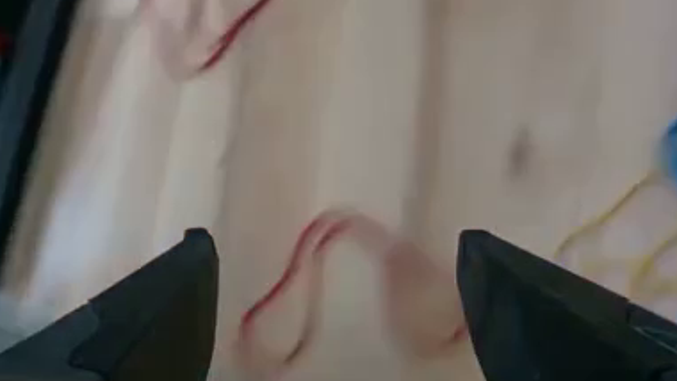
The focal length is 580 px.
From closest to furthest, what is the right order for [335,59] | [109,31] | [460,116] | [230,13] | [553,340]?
[553,340] < [460,116] < [335,59] < [230,13] < [109,31]

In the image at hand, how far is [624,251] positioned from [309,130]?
149mm

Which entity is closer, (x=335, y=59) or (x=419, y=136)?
(x=419, y=136)

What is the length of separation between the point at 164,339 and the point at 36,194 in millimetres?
305

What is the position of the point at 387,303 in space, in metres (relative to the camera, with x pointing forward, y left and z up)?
(0.261, -0.021, -0.049)

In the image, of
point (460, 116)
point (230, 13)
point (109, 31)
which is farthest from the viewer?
point (109, 31)

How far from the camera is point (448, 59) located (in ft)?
0.926

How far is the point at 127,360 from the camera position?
0.202 feet

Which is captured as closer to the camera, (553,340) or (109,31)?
(553,340)

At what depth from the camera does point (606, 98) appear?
0.845 feet

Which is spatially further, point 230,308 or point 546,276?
point 230,308

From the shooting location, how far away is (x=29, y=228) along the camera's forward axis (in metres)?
0.328

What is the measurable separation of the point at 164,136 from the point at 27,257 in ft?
0.355

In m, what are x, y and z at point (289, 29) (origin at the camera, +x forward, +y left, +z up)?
(0.312, 0.027, 0.089)

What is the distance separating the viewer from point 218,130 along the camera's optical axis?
308 millimetres

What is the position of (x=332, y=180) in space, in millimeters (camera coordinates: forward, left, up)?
(283, 4, 5)

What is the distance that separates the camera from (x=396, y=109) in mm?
284

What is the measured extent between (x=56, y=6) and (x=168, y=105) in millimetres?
112

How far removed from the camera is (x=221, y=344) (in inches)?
10.93

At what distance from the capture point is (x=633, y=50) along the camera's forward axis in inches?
10.23

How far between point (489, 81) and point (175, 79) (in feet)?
0.567

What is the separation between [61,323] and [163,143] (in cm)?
26.1

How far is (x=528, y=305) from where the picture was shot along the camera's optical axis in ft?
0.276
